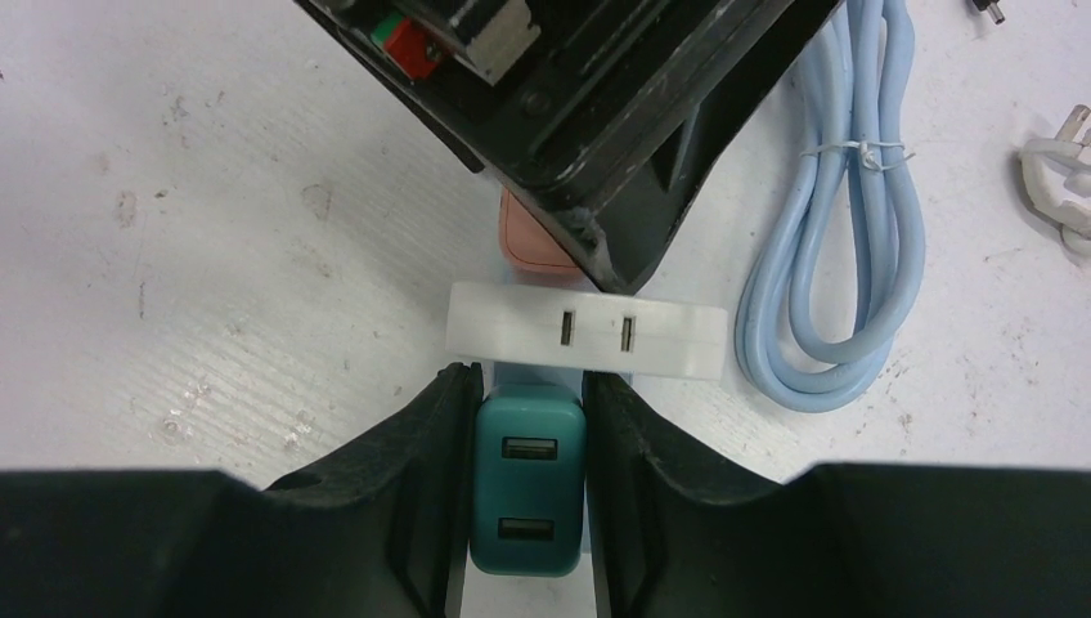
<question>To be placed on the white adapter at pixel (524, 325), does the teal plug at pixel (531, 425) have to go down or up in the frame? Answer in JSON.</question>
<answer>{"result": "up"}</answer>
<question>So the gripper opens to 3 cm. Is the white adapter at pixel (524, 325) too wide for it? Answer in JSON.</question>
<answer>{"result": false}</answer>
